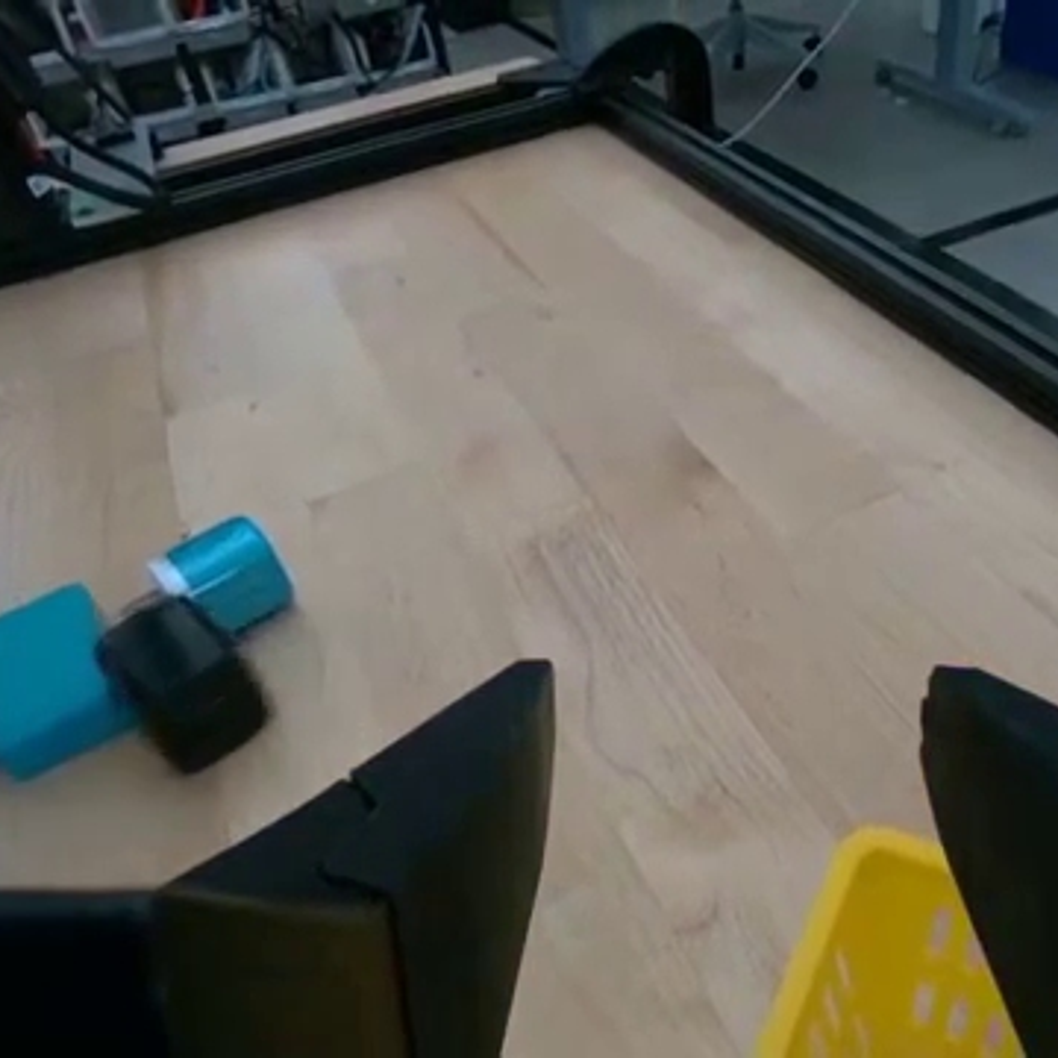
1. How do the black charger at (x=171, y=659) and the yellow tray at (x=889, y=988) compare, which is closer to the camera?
The yellow tray
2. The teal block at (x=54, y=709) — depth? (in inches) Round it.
11 inches
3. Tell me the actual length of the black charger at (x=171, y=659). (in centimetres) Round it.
5 centimetres
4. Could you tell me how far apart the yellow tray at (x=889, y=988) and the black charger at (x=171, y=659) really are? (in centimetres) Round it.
20 centimetres
